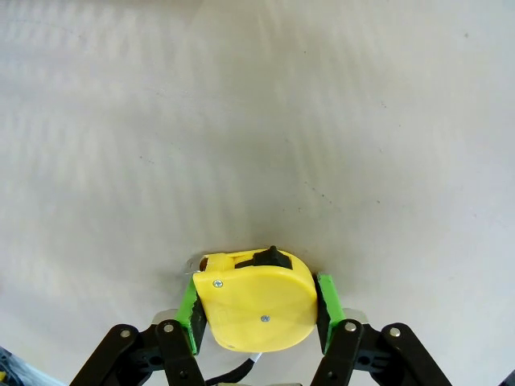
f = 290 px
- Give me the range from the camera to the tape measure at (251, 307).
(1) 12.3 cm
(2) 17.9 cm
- 1
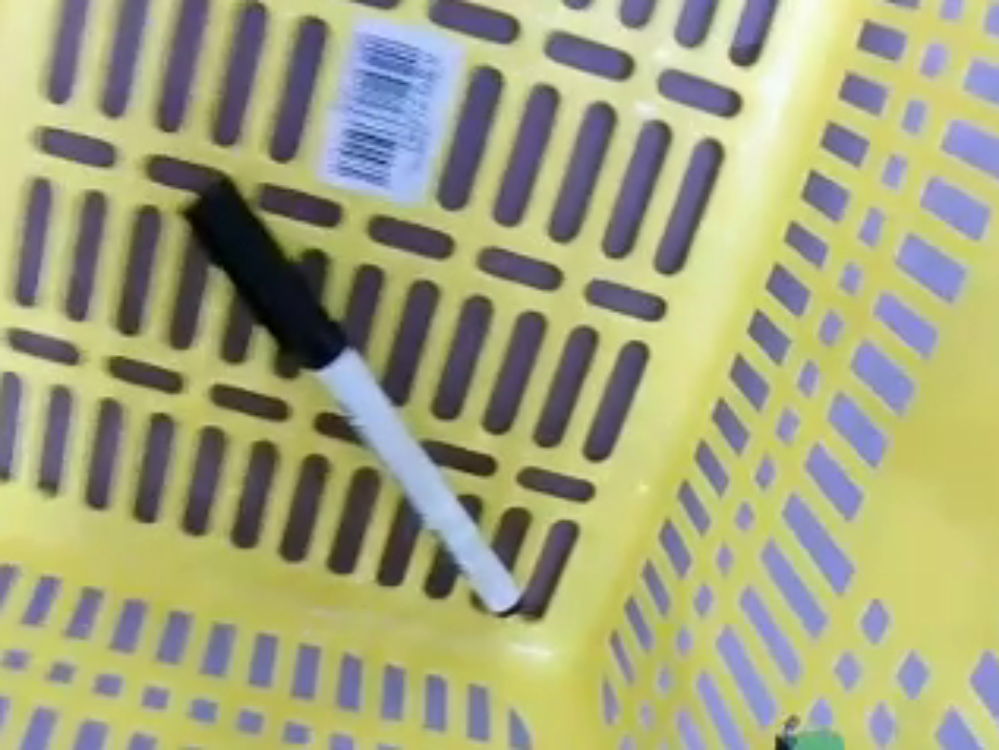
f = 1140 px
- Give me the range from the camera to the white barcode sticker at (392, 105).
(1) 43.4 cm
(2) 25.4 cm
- 2
